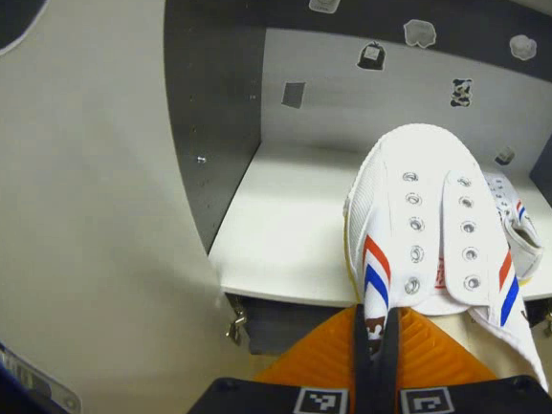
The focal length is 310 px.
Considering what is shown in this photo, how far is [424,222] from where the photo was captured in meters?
0.135

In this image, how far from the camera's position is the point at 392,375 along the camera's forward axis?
0.076m

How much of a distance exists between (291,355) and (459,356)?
0.187 feet

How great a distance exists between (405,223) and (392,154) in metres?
0.047

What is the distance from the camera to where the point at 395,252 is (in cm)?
13.0

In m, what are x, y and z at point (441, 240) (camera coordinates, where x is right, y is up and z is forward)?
(0.078, -0.021, 0.131)

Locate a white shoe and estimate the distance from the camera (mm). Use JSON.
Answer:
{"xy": [421, 219], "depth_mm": 135}

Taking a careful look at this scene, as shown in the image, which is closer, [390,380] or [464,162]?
[390,380]

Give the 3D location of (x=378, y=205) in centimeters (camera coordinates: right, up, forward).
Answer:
(5.0, 0.1, 14.4)

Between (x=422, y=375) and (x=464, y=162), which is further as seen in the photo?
(x=464, y=162)

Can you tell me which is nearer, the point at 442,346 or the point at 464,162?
the point at 442,346

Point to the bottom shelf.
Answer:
[277,229]

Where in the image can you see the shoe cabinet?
(220, 57)

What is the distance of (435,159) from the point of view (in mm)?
149

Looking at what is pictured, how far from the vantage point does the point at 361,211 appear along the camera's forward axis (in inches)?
5.93

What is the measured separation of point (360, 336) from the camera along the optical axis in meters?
0.103

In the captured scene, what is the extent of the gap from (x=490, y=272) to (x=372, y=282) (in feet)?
0.185

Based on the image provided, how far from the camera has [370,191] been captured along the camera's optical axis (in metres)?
0.151

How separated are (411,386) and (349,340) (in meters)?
0.033

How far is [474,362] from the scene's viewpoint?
7.2 centimetres
